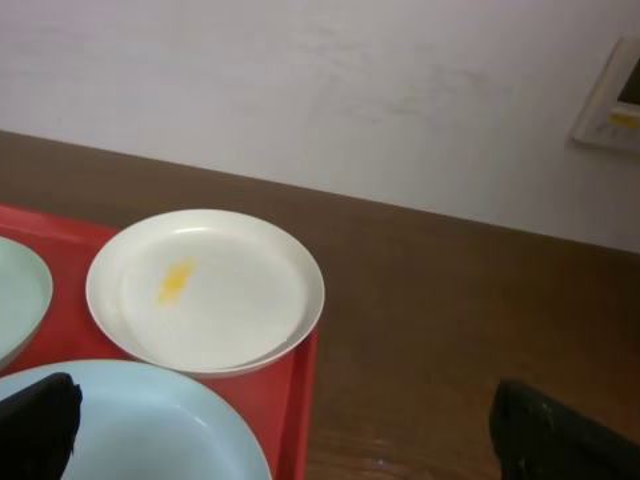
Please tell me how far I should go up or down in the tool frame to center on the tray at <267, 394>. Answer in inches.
The TCP, moving up or down in the gripper's frame to center on the tray at <267, 394>, needs to go 5.8 inches down.
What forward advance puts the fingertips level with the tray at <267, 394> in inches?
It's 6.0 inches.
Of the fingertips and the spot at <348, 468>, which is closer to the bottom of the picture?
The spot at <348, 468> is nearer the bottom of the picture than the fingertips.
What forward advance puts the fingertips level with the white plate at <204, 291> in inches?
9.4 inches from the fingertips.
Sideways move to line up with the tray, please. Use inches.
Roughly 0.5 inches to the left.
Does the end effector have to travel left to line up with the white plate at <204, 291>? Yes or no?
yes
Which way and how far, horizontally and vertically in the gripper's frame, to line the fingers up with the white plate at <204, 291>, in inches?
Shift 2.6 inches to the left and 4.7 inches down.
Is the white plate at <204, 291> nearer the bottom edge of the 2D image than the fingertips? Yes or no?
No.
